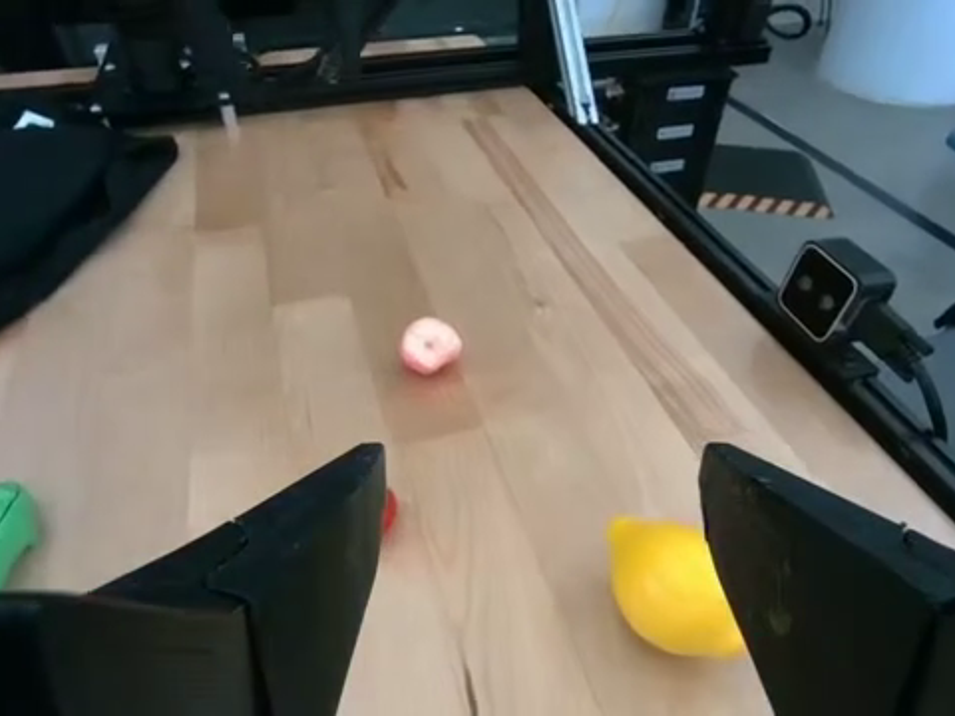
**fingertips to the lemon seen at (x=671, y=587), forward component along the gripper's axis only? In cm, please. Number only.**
8.8

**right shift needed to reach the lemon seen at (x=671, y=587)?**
Yes.

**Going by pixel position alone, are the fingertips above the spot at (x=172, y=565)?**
Yes.

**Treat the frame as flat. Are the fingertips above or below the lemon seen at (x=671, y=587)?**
Above.

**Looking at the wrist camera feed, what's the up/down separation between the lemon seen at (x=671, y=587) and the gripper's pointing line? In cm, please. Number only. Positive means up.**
-9.4

